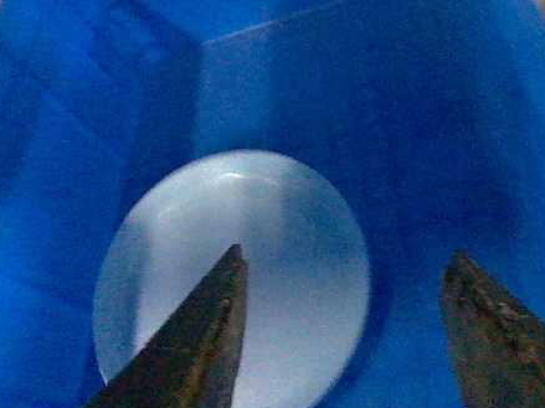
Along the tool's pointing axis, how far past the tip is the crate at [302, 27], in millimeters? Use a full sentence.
The remaining forward travel before the fingers are even with the crate at [302, 27] is 398 millimetres.
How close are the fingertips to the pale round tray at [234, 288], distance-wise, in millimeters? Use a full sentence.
The pale round tray at [234, 288] sits 26 millimetres from the gripper's fingertips.
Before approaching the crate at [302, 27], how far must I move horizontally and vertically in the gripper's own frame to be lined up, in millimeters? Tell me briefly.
The gripper should go 11 millimetres left and 67 millimetres down.
